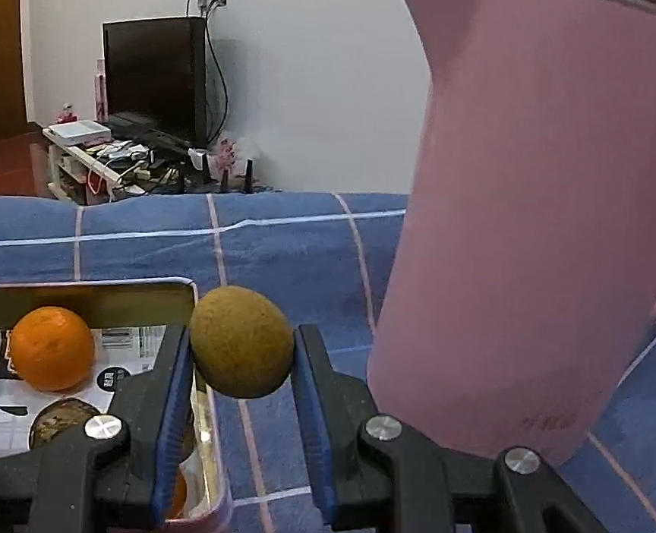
[INFO] depth reading for point column 147, row 420: 0.083 m.
[INFO] real distance point column 320, row 279 to the small yellow-brown round fruit @ column 242, row 353: 0.188 m.
[INFO] farther from lens, the tall pink jug @ column 544, row 212 or point column 471, row 285: Point column 471, row 285.
